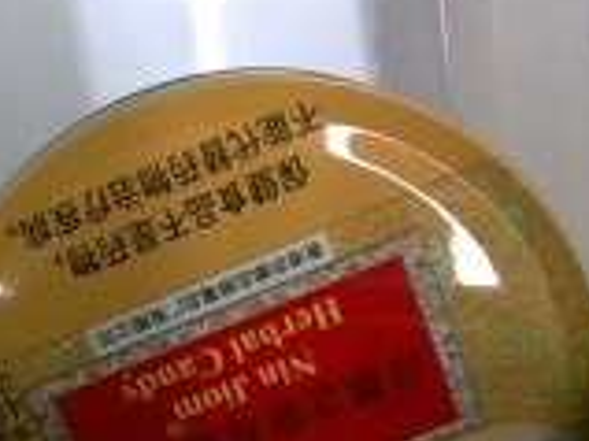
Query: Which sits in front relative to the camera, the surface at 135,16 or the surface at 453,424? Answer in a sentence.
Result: When the surface at 135,16 and the surface at 453,424 are compared by distance to the camera, the closer is the surface at 453,424.
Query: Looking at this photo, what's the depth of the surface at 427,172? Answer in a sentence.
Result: The camera sees the surface at 427,172 at a depth of 0.078 meters.
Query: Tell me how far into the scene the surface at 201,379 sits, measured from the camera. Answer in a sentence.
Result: The surface at 201,379 appears at a camera distance of 0.075 meters.
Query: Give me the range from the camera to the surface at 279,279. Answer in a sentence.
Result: From the viewpoint of this photo, the surface at 279,279 is 0.076 meters away.
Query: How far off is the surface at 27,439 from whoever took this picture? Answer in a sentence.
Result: The distance from the camera to the surface at 27,439 is 0.073 meters.
